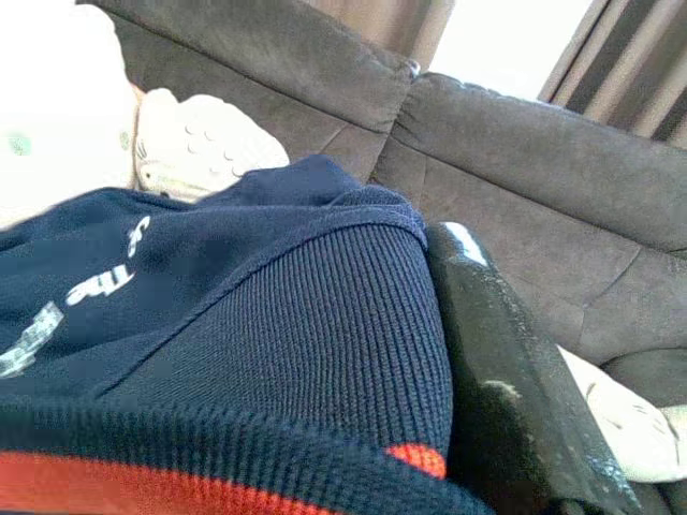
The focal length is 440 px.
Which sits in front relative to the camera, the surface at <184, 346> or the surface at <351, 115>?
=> the surface at <184, 346>
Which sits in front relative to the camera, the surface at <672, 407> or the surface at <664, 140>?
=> the surface at <672, 407>
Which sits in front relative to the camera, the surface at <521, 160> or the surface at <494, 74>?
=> the surface at <521, 160>
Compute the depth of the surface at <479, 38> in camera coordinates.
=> 104.8 cm
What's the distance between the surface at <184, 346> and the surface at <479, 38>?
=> 116.8 cm
